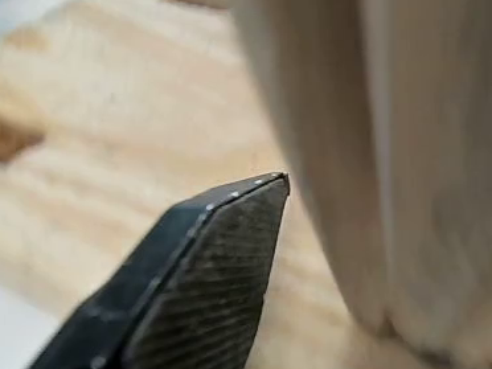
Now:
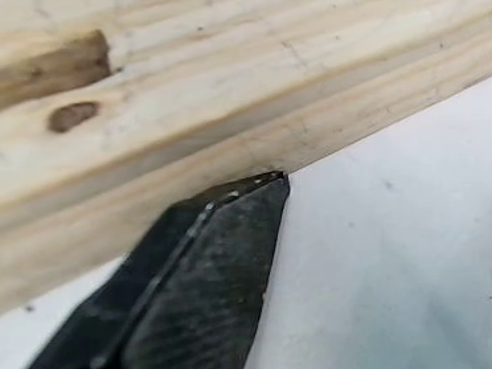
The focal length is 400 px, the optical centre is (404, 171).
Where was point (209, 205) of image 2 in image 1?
on the gripper
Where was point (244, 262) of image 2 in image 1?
on the gripper
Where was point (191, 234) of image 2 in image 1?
on the gripper
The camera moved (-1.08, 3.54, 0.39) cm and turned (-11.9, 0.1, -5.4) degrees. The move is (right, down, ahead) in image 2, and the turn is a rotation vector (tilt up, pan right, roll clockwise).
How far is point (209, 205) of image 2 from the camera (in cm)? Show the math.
Match in image 1: it moves with the camera, so can't triangulate
Depth ~ 6.8 cm
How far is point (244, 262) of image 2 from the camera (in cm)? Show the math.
Match in image 1: it moves with the camera, so can't triangulate
Depth ~ 7.4 cm
